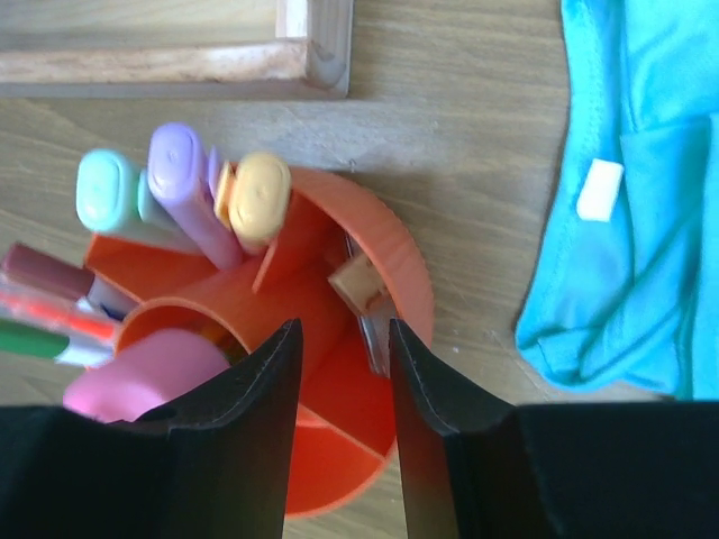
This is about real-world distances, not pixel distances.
dist point (153, 366) to point (408, 334)?
approximately 7.1 centimetres
Does the camera see point (517, 427) from a shorter distance than point (683, 184)? Reply YES or NO.
YES
Looking at this photo, is point (279, 72) or point (153, 366) farther from where the picture was taken?
point (279, 72)
does point (528, 42) exceed 11 centimetres in distance from the camera
Reply YES or NO.
YES
Estimate the true distance between point (528, 42) and point (279, 72).
approximately 11.6 centimetres
